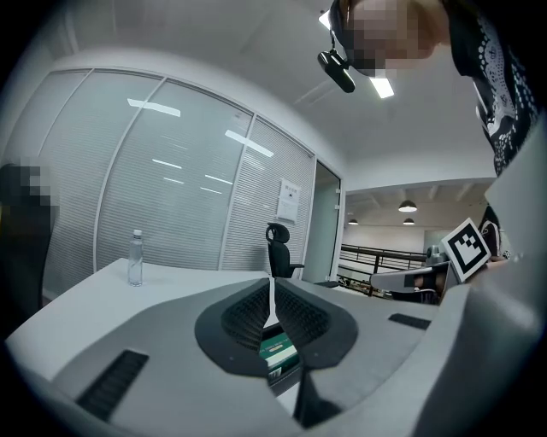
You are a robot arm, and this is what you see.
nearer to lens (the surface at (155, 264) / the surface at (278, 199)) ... The surface at (155, 264).
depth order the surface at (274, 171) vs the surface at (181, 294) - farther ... The surface at (274, 171).
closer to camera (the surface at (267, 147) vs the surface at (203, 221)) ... The surface at (203, 221).
